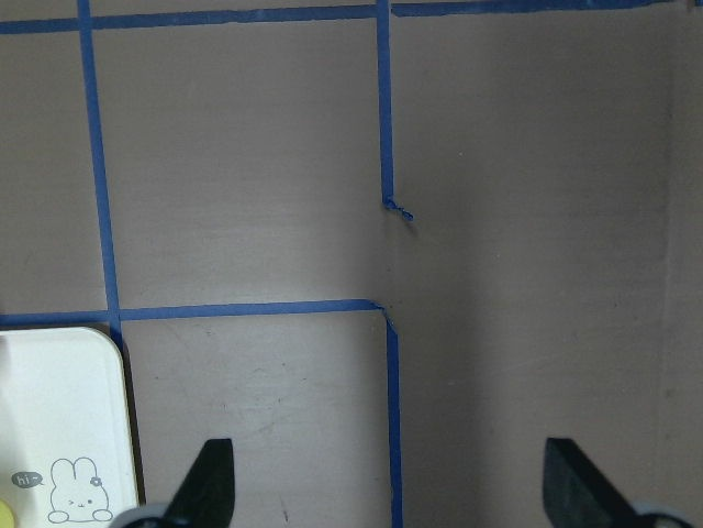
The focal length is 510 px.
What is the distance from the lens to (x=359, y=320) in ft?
1.44

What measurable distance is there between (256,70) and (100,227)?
0.18 m

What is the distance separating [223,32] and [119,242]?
0.19 meters

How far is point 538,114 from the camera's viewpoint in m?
0.42

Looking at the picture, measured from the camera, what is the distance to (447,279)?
0.43 m

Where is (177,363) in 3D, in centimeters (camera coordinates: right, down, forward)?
(-15.4, 8.5, 44.5)

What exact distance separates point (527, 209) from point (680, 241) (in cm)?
13.4

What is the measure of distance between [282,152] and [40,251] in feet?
0.73

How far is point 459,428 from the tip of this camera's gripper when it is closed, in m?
0.32

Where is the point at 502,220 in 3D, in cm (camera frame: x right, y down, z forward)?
(12.5, -3.8, 42.8)

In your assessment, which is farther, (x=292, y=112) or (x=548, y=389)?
(x=548, y=389)

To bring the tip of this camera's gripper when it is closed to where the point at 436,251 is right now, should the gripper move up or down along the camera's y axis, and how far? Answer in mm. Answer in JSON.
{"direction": "up", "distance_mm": 70}

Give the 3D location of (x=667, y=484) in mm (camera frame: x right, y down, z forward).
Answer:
(285, 199, 461)

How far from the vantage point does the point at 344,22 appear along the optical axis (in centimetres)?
40.6

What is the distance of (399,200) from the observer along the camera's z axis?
426 millimetres

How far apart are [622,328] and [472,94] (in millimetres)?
238

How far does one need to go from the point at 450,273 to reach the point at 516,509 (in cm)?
22.8

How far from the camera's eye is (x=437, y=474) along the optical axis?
0.46 metres

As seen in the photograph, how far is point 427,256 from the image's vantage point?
1.419 feet

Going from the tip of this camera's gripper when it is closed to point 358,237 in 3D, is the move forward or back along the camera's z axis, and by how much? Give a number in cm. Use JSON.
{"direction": "forward", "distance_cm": 27.0}

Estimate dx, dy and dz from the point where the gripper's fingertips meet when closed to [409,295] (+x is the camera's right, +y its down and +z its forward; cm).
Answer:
(3.5, -3.2, 27.7)

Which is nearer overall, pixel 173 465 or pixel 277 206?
pixel 277 206

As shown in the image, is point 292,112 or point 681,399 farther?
point 681,399

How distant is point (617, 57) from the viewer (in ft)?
1.35

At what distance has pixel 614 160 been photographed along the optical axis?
422mm
